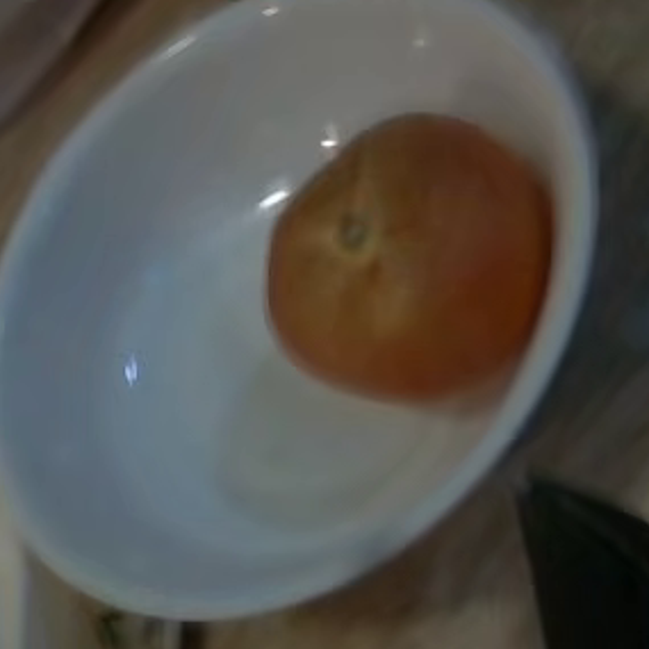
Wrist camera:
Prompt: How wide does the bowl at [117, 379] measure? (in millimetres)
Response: around 150 mm

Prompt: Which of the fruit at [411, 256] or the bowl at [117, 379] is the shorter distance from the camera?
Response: the fruit

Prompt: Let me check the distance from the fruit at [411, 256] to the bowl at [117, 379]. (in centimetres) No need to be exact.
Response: around 10 cm

